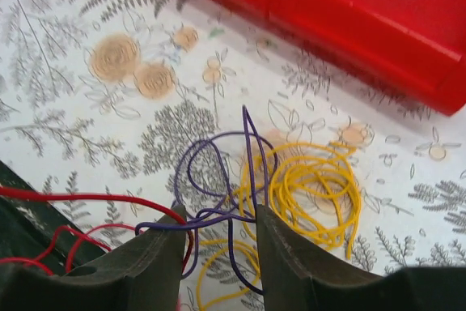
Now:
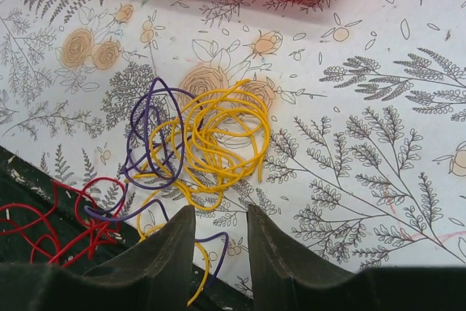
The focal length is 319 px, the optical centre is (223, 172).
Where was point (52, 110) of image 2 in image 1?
[69, 125]
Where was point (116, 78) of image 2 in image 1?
[163, 114]
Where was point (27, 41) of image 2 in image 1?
[45, 25]
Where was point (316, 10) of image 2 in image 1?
[414, 117]
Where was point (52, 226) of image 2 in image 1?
[50, 269]
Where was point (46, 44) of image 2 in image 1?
[72, 39]
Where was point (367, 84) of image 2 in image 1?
[458, 215]
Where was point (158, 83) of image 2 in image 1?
[218, 137]
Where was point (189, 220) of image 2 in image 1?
on the gripper
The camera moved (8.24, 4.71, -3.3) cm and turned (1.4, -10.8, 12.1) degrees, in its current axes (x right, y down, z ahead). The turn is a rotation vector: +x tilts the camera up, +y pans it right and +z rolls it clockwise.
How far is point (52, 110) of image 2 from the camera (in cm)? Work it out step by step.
In image 1: (69, 125)
Lens distortion: small
Corrected for the turn = (69, 125) rotated by (-1.4, 10.8, -12.1) degrees = (133, 161)
Parallax in x = 133 - 52 = 81 px
Pixels from centre = 133 - 223 = -90 px
Depth = (focal length · move right - pixels from centre · move ahead) / parallax = (319 · 8.24 - (-90) · (-3.3)) / 81 = (2628.56 - 297) / 81 = 2331.56 / 81 = 28.8 cm
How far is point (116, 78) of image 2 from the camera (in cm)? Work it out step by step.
In image 1: (163, 114)
Lens distortion: small
Corrected for the turn = (163, 114) rotated by (-1.4, 10.8, -12.1) degrees = (214, 130)
Parallax in x = 214 - 116 = 98 px
Pixels from centre = 214 - 223 = -9 px
Depth = (focal length · move right - pixels from centre · move ahead) / parallax = (319 · 8.24 - (-9) · (-3.3)) / 98 = (2628.56 - 29.7) / 98 = 2598.86 / 98 = 26.5 cm
